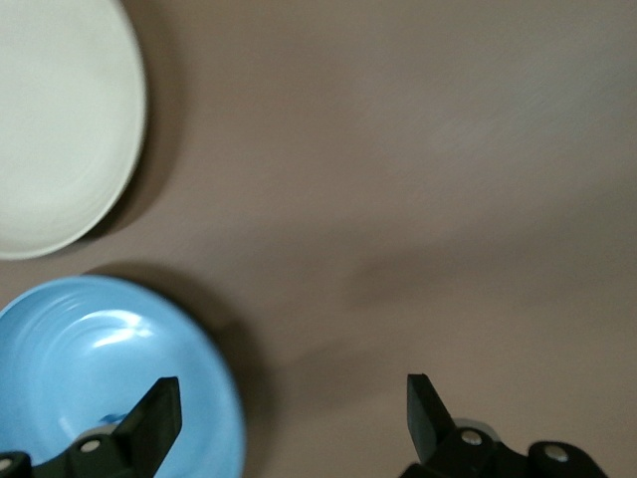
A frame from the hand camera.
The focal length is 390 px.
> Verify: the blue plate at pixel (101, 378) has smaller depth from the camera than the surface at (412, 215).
no
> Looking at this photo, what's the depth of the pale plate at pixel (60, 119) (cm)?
23.8
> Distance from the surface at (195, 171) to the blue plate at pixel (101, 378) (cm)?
15.9
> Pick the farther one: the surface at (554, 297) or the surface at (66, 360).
surface at (66, 360)
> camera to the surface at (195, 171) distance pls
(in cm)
22.9
